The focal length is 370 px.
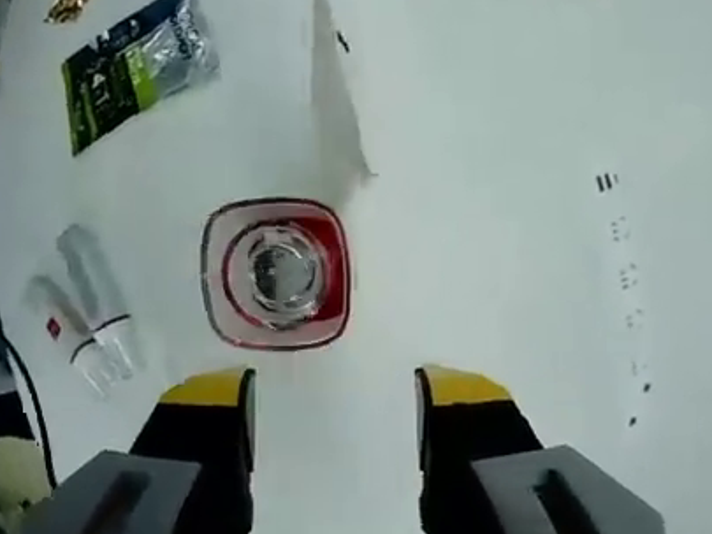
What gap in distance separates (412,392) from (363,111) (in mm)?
206

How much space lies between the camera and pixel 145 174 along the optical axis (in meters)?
0.250

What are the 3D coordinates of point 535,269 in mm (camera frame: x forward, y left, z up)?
(256, -134, -6)

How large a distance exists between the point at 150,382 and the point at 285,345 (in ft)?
0.394

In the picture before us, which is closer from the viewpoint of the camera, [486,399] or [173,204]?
[486,399]

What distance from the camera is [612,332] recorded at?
0.259 meters

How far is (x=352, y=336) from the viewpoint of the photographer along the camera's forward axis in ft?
0.841

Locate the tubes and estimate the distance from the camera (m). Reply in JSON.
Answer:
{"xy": [94, 285], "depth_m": 0.226}

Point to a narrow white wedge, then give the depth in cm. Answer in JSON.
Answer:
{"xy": [336, 76], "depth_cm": 24.9}

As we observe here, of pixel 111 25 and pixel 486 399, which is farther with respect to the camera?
pixel 111 25

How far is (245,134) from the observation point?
0.820 feet

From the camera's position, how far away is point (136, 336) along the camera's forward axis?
0.836 ft

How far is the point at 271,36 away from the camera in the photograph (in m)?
0.247

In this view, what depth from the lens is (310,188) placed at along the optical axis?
25.2cm

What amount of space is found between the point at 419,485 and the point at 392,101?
30.0 centimetres

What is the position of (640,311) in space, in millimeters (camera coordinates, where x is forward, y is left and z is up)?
(259, -252, -51)

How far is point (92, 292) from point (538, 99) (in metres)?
0.378

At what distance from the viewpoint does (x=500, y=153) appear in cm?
25.3
